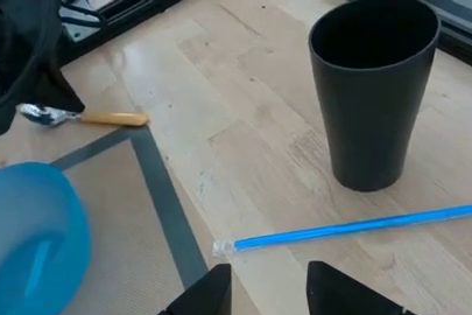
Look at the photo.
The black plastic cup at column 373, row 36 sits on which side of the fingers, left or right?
Right
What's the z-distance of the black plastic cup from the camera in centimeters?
26.4 centimeters
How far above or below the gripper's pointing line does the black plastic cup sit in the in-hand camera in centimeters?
Up: 7.9 centimeters
